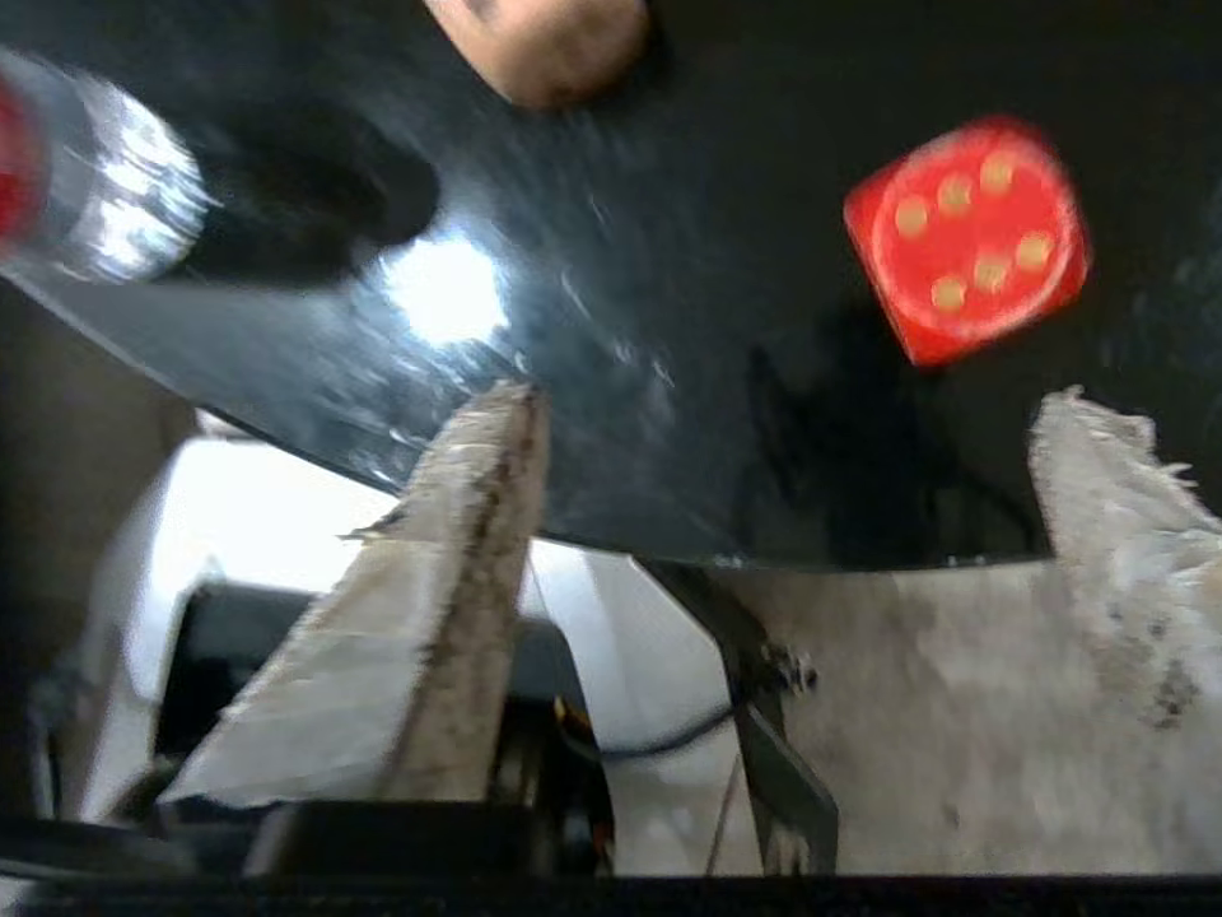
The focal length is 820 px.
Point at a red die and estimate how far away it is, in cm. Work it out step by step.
Pixel: (968, 234)
Opposite edges: (872, 286), (1072, 189)
Span in pixels = √((1072 − 872)² + (286 − 189)²) = 222 px
Real span ≈ 5.4 cm
Depth = focal length × real span ÷ span in pixels = 820 × 5.4 ÷ 222 = 19.9 cm
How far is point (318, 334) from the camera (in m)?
0.30
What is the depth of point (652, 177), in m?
0.27
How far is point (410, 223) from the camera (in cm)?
28.5
